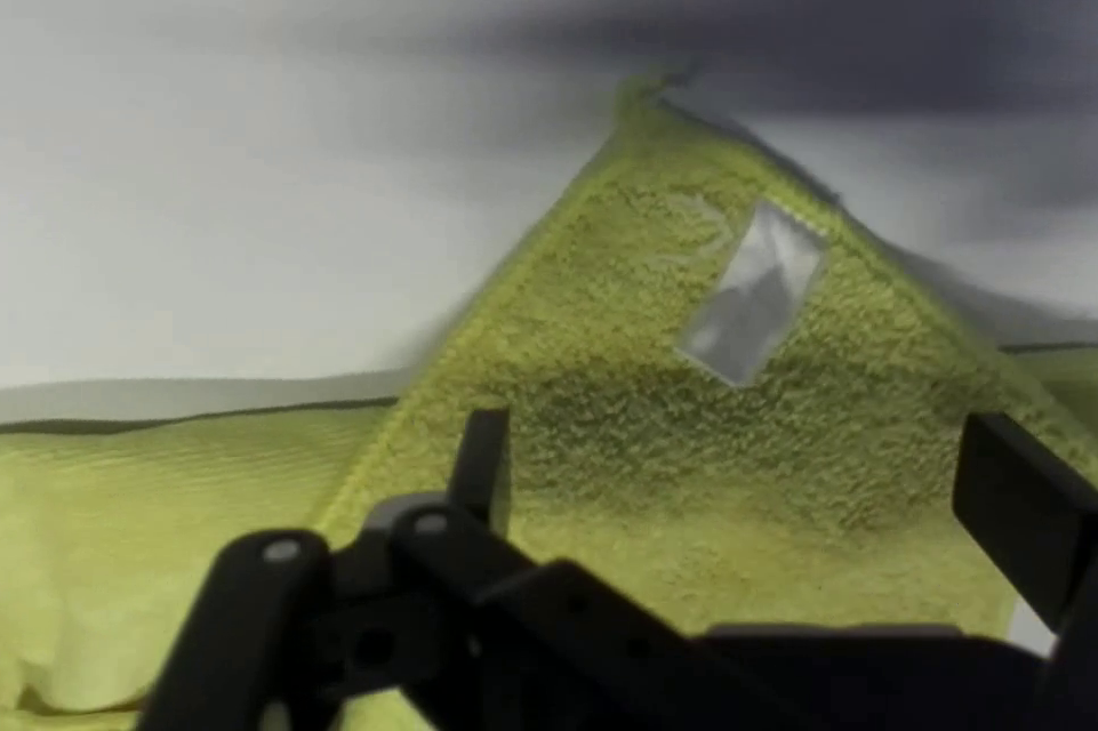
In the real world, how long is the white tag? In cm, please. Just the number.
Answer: 3.9
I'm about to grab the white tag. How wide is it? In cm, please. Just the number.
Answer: 1.9
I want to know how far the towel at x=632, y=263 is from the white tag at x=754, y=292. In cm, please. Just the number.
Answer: 2.7
